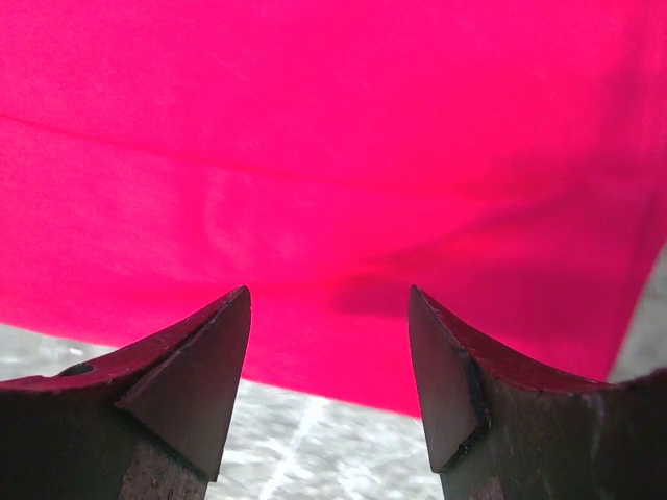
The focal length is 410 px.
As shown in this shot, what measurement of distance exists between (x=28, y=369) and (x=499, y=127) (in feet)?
0.977

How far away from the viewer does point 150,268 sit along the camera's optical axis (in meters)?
0.217

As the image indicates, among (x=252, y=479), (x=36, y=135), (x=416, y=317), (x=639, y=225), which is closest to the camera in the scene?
(x=416, y=317)

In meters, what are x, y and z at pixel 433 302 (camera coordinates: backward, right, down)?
(-0.125, 0.028, 0.017)

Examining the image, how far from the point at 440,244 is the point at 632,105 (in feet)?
0.321

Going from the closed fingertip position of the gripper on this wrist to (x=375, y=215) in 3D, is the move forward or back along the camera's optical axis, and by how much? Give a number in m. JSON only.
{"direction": "forward", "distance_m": 0.046}

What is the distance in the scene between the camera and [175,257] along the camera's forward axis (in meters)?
0.214

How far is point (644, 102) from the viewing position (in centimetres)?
16.9

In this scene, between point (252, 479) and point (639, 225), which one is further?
point (252, 479)

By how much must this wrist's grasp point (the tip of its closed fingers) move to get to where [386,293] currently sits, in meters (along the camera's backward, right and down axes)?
(-0.053, 0.027, 0.004)

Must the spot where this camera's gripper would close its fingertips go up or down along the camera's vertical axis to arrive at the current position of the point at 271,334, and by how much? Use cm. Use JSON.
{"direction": "down", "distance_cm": 2.7}

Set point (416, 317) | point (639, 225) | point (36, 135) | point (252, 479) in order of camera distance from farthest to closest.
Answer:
point (252, 479), point (36, 135), point (639, 225), point (416, 317)

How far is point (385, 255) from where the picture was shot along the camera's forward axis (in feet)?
0.650

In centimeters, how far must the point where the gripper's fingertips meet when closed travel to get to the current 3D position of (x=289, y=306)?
6.6

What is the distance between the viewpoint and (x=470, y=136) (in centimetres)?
18.2

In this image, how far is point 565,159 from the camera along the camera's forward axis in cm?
17.8

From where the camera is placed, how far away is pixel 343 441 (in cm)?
22.3

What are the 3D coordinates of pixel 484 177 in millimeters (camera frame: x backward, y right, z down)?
(-184, 64, -32)

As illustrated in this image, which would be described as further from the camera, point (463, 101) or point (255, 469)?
point (255, 469)

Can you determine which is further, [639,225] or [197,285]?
[197,285]

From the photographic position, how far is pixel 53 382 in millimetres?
66

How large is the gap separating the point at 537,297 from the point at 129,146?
0.213 m

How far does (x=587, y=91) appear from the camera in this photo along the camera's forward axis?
0.562 feet

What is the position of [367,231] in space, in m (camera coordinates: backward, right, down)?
(-0.197, 0.012, -0.008)

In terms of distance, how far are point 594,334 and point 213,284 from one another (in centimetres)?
18.8

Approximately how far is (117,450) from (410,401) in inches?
6.68

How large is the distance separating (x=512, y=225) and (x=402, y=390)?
0.098 meters
